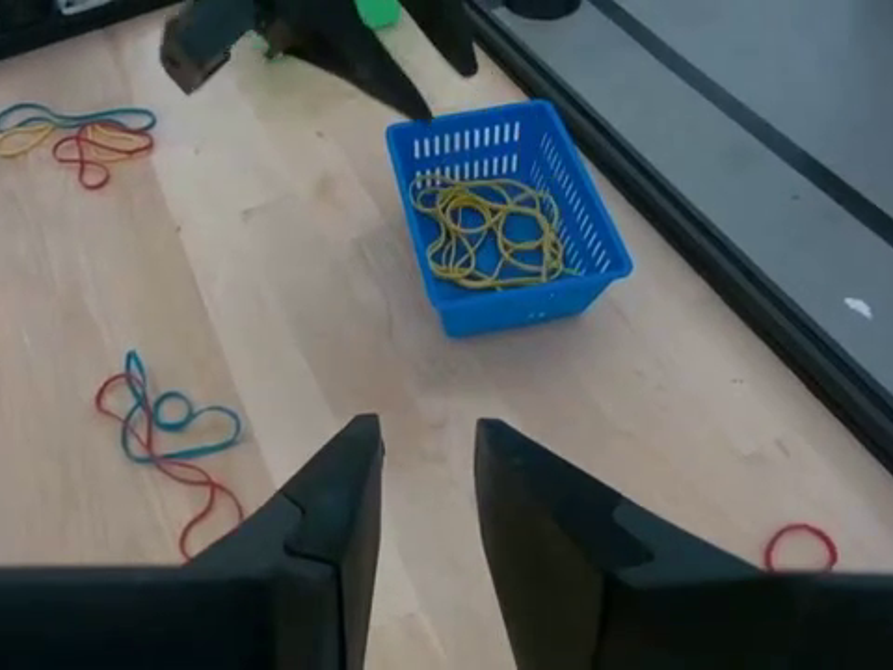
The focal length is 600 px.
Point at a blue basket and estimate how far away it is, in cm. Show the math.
Pixel: (506, 140)
Edge pixels: (414, 238), (595, 190)
Size in the image = sqrt((595 - 414)**2 + (238 - 190)**2) = 187 px
Real size ~ 12.1 cm
Distance from the camera = focal length * real size / size in the image = 600 * 12.1 / 187 = 38.8 cm
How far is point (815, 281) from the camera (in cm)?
135.6
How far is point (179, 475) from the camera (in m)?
0.345
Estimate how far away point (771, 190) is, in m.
1.505
